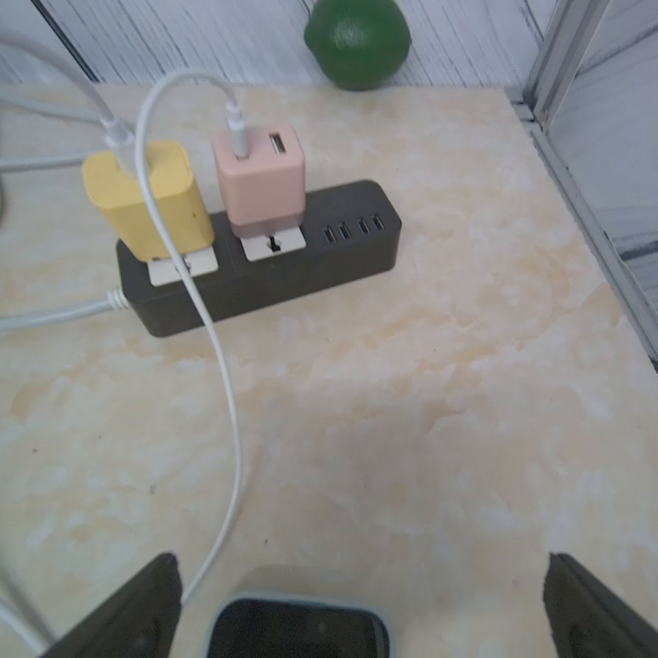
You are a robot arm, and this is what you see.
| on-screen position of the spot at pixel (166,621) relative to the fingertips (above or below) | Below. |
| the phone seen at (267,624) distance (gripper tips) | 8 cm. |
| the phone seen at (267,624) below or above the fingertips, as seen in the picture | Below. |
